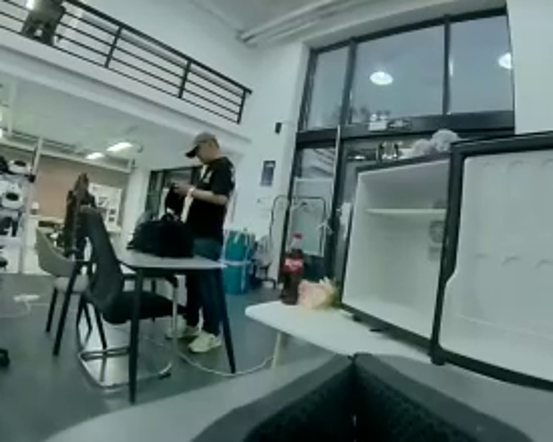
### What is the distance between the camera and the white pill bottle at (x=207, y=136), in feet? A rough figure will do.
There isn't a white pill bottle in this view.

